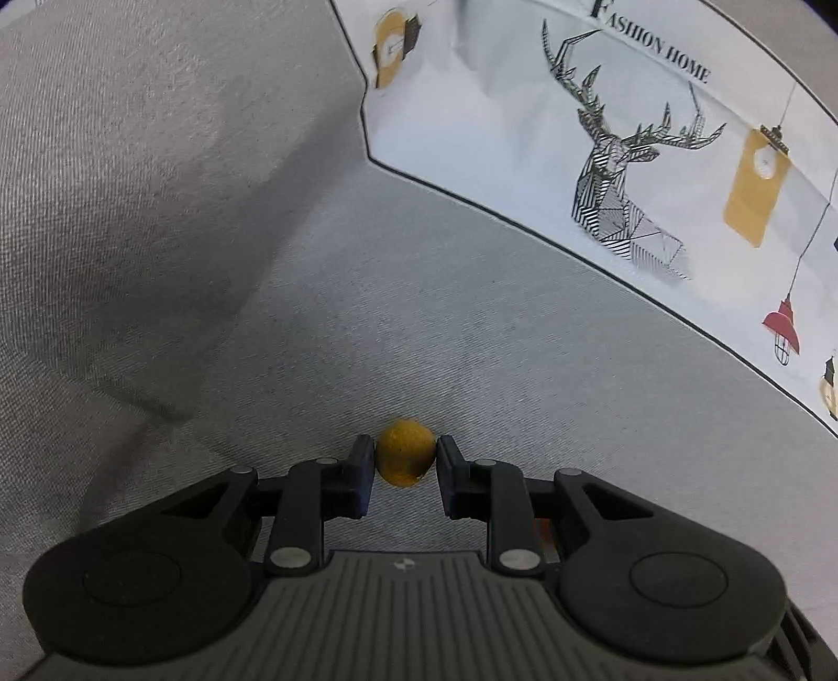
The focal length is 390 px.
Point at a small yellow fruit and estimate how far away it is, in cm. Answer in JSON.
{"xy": [406, 448], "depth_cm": 14.2}
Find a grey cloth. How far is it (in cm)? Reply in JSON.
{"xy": [219, 287], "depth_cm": 15.8}
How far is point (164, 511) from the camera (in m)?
0.068
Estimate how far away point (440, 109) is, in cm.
26.9
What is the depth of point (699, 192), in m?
0.256
